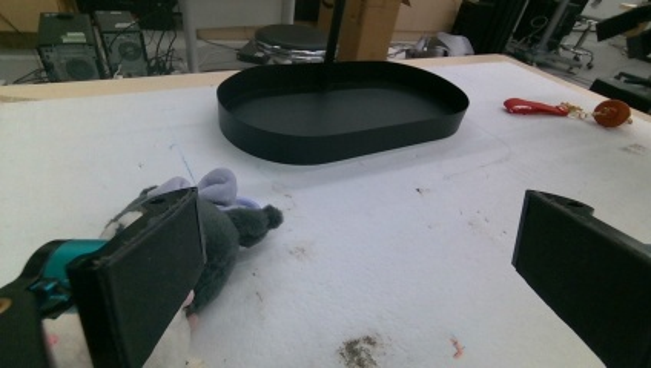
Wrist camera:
- Please report the distance between the lens and the plush at 221,213. Reply in plain English.
- Depth: 7.1 in.
- The keychain at 535,108 is how far from the camera? Reply in plain English.
- I'd say 18.3 in.
- Compare pixel 112,112 with pixel 19,66: which one is closer to the camera? Reply in plain English.
- Pixel 112,112 is closest.
- Distance from camera: which is greater, pixel 206,37 or pixel 151,341? Reply in plain English.
- Pixel 206,37, by depth.
- What's the depth to pixel 188,322? Reply in plain English.
- It's roughly 6.6 in from the lens.
- Determine the distance from the keychain at 535,108 to the plush at 221,213. Reply in plain English.
- Roughly 18.4 in in a straight line.
- How much farther away does pixel 200,78 sit than pixel 604,206? Reply in plain English.
- 5.0 in behind.
